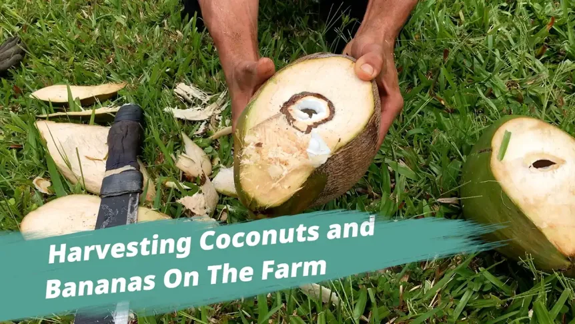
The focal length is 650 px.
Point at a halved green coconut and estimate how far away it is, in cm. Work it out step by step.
Pixel: (306, 135)
Edge pixels: (250, 210), (354, 61)
Apparent span = sqrt((354 - 250)^2 + (210 - 61)^2) = 182 px
Real span: about 20.4 cm
Depth = focal length * real span / apparent span = 650 * 20.4 / 182 = 72.9 cm
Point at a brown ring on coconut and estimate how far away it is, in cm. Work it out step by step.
Pixel: (307, 111)
Edge pixels: (281, 113), (335, 109)
Apparent span = sqrt((335 - 281)^2 + (113 - 109)^2) = 54 px
Real span: about 6.0 cm
Depth = focal length * real span / apparent span = 650 * 6.0 / 54 = 72.2 cm
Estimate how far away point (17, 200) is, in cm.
93.8
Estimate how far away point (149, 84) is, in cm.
109.1
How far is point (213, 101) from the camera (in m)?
1.077
